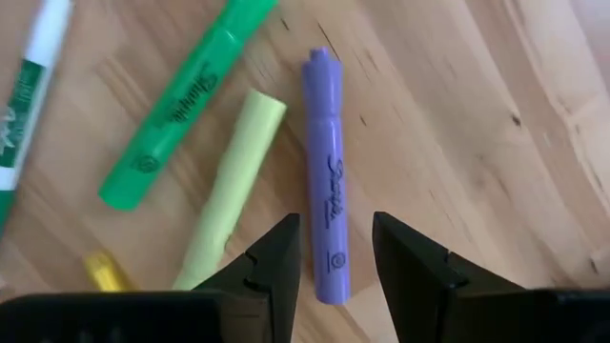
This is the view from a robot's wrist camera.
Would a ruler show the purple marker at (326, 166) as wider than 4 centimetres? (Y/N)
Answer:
N
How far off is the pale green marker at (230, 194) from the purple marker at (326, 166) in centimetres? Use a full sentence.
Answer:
The purple marker at (326, 166) and the pale green marker at (230, 194) sit about 4.7 centimetres from each other.
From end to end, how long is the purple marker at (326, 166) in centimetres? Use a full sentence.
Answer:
End to end, the purple marker at (326, 166) spans about 12.5 centimetres.
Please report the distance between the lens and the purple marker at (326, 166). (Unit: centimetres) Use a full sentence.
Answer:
From the lens, the purple marker at (326, 166) is about 14.8 centimetres away.
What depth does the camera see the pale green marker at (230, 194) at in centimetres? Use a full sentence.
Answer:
In camera coordinates, the pale green marker at (230, 194) has a depth of 14.4 centimetres.
